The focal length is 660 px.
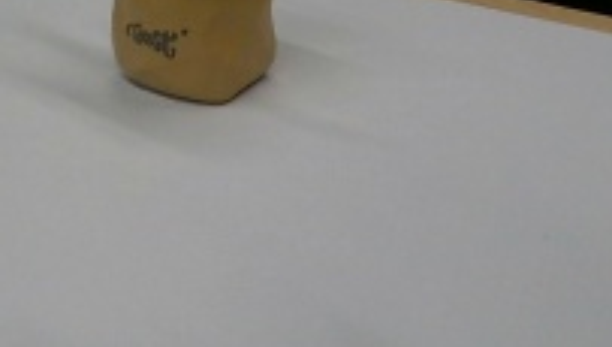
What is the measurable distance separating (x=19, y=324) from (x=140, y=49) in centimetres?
16.1

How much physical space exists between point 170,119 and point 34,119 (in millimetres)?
66

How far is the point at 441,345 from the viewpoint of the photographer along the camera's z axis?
8.00 inches

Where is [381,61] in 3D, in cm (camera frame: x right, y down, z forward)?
(4.1, -6.3, 37.5)

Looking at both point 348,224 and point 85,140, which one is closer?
point 348,224

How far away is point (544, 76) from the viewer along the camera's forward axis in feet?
1.21

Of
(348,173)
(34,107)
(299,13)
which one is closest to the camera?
(348,173)

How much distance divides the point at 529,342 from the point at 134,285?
0.13m

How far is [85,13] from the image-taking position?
1.376 ft

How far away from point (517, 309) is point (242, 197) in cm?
10.7

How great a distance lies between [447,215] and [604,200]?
6.6cm

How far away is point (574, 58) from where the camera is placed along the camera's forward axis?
15.34 inches

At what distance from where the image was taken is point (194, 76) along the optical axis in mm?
313

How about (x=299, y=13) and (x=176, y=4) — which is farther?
(x=299, y=13)

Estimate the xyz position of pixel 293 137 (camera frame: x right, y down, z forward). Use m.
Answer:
(-0.006, -0.017, 0.302)

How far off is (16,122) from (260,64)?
0.405 feet

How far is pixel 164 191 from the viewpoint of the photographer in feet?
0.86

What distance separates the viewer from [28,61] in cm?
35.7

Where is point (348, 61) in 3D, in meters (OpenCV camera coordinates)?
(0.023, -0.063, 0.373)

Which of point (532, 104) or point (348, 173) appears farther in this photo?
point (532, 104)

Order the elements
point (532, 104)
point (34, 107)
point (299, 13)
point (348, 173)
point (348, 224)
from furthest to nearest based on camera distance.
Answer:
1. point (299, 13)
2. point (532, 104)
3. point (34, 107)
4. point (348, 173)
5. point (348, 224)

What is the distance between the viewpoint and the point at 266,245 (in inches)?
9.35

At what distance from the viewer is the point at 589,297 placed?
0.737ft
